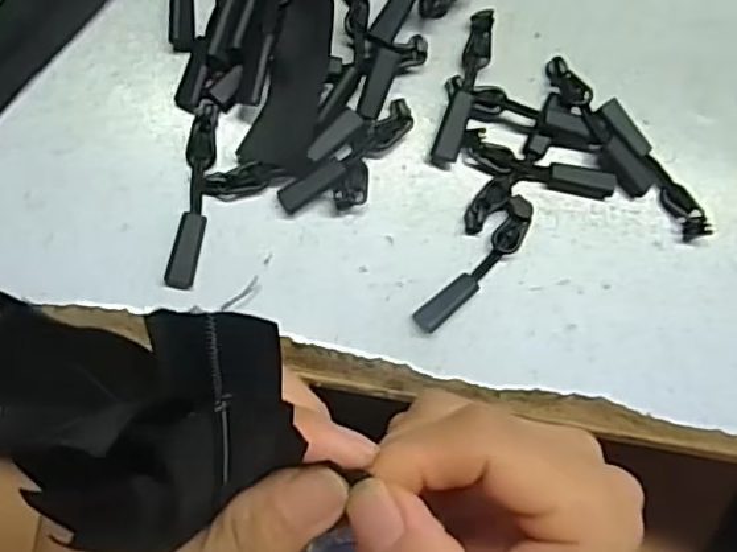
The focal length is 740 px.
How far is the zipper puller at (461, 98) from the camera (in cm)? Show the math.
Edges: (490, 8), (441, 168)
Real size: about 5.9 cm
Size in pixels = sqrt((490 - 441)^2 + (168 - 8)^2) = 167 px
Depth = focal length * real size / size in pixels = 740 * 5.9 / 167 = 26.1 cm
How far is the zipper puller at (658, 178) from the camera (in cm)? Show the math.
Edges: (595, 112), (694, 239)
Real size: about 5.8 cm
Size in pixels = sqrt((694 - 595)^2 + (239 - 112)^2) = 161 px
Depth = focal length * real size / size in pixels = 740 * 5.8 / 161 = 26.7 cm
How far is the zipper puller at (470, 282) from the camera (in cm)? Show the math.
Edges: (509, 178), (425, 333)
Real size: about 6.1 cm
Size in pixels = sqrt((509 - 425)^2 + (333 - 178)^2) = 176 px
Depth = focal length * real size / size in pixels = 740 * 6.1 / 176 = 25.6 cm
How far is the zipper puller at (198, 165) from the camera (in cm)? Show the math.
Edges: (210, 102), (178, 290)
Real size: about 6.3 cm
Size in pixels = sqrt((210 - 178)^2 + (290 - 102)^2) = 191 px
Depth = focal length * real size / size in pixels = 740 * 6.3 / 191 = 24.4 cm
